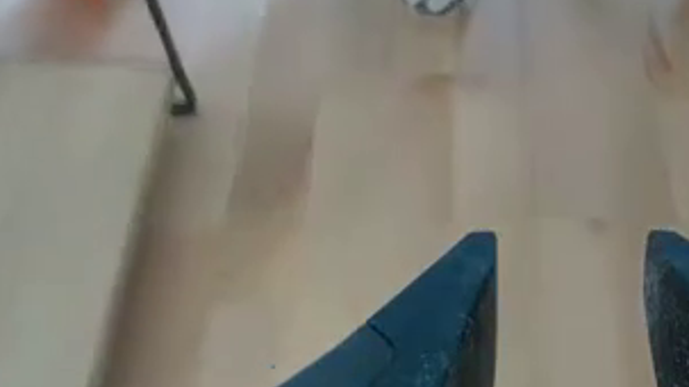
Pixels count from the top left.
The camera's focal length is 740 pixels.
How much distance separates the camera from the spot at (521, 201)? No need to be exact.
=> Close to 0.46 meters.
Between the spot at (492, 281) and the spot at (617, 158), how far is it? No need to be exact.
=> Roughly 0.42 meters.
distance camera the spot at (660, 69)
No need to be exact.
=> It's 0.51 meters away.
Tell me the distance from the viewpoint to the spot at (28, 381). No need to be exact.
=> Close to 0.39 meters.
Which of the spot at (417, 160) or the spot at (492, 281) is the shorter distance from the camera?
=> The spot at (492, 281) is the nearer one.
